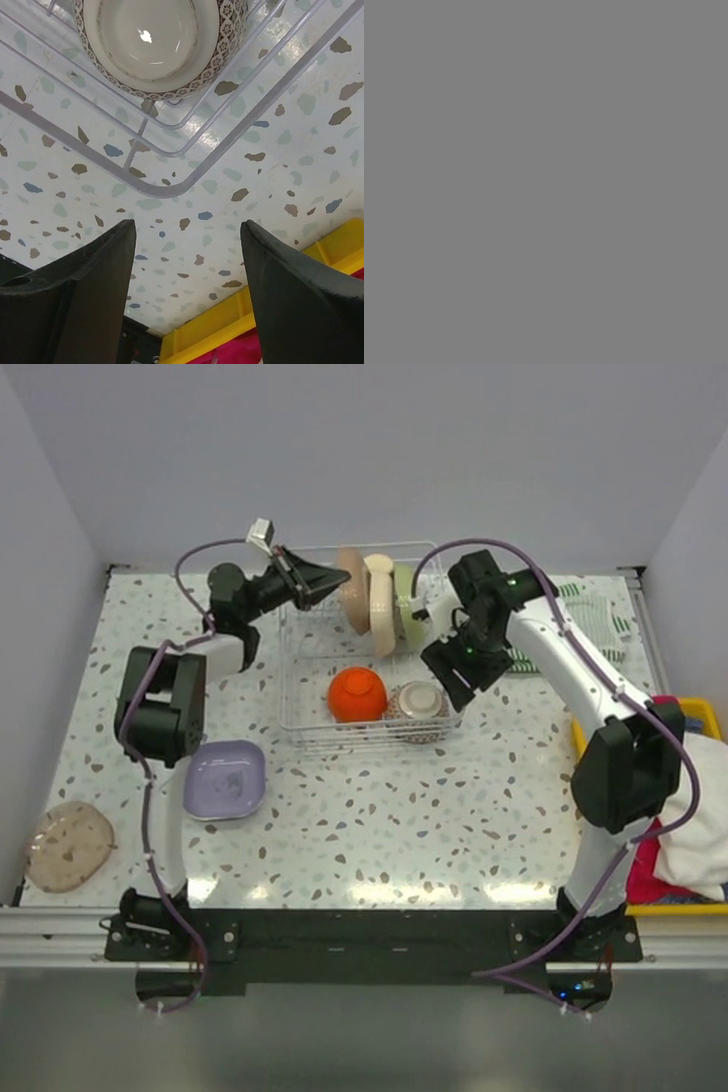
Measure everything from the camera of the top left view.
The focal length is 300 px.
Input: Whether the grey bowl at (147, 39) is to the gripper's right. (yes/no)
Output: No.
